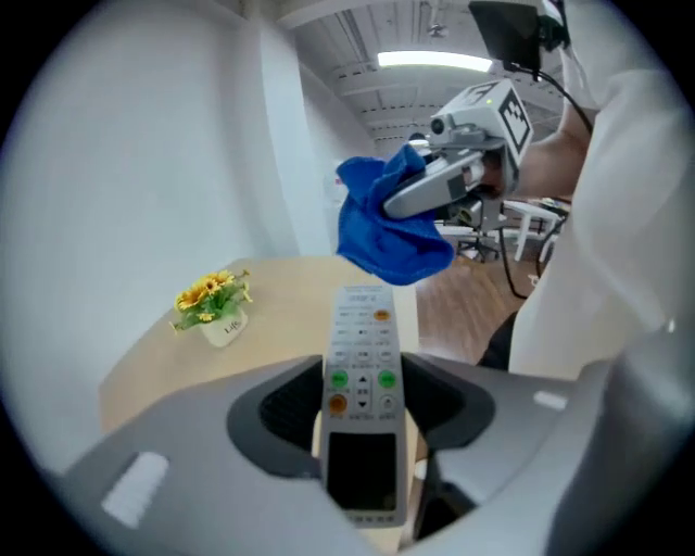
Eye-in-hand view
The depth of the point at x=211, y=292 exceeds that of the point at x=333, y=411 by 199 millimetres.
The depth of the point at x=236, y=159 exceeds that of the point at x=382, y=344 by 648 millimetres.
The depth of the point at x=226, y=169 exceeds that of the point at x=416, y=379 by 629 millimetres.
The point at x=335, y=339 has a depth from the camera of 110 millimetres.
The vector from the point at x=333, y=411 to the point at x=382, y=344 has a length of 54 millimetres.
